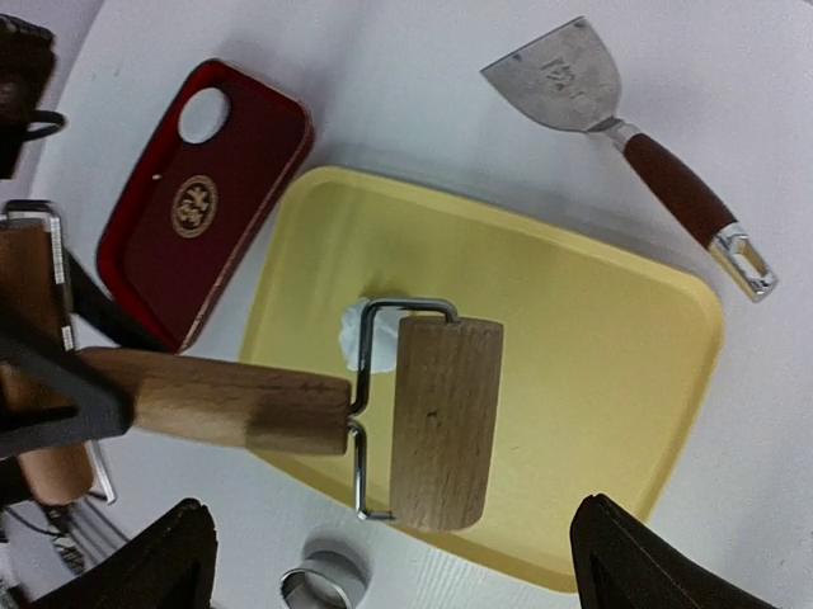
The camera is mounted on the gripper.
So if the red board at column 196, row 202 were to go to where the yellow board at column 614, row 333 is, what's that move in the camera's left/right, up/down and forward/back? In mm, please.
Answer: 308 millimetres right, 107 millimetres down and 107 millimetres back
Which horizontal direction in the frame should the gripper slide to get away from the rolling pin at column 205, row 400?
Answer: right
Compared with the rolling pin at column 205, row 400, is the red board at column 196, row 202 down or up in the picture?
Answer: up
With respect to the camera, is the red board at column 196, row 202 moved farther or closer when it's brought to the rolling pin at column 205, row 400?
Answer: closer
